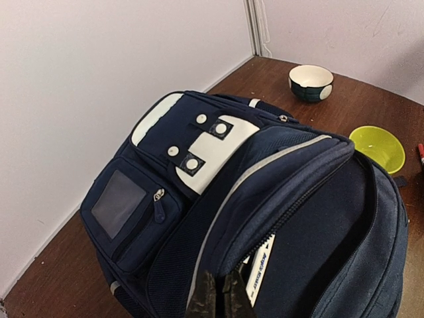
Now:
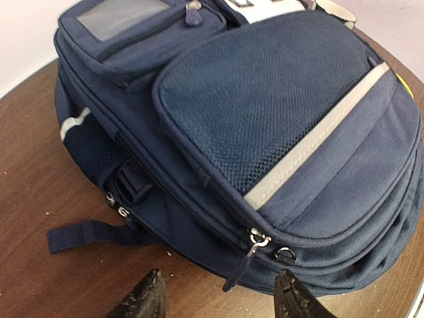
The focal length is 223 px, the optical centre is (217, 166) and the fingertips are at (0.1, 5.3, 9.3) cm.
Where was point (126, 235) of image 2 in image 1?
out of view
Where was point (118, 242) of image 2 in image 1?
out of view
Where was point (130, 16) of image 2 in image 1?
[123, 209]
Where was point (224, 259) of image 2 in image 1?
out of view
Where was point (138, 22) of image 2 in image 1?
[127, 218]
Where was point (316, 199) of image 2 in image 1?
out of view
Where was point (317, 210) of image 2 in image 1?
out of view
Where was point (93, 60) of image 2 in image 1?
[110, 261]
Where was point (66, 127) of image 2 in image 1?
[113, 287]
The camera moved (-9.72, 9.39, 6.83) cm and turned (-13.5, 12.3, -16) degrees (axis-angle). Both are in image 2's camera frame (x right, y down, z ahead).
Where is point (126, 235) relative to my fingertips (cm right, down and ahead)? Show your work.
Match in image 1: out of view, so can't triangulate
Depth: about 20.2 cm
Right of the camera: about -9.1 cm
Down from the camera: about 6.9 cm
From the fingertips = (right, down, depth) - fingertips = (-9.1, 6.9, 20.2) - (0.1, 5.3, 9.3) = (-9.2, 1.6, 10.9) cm
Between the fingers? no
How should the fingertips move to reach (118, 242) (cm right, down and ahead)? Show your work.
Match in image 1: out of view, so can't triangulate
Depth: about 19.1 cm
Right of the camera: about -9.4 cm
Down from the camera: about 7.3 cm
From the fingertips = (right, down, depth) - fingertips = (-9.4, 7.3, 19.1) - (0.1, 5.3, 9.3) = (-9.5, 2.0, 9.8) cm
Between the fingers? no
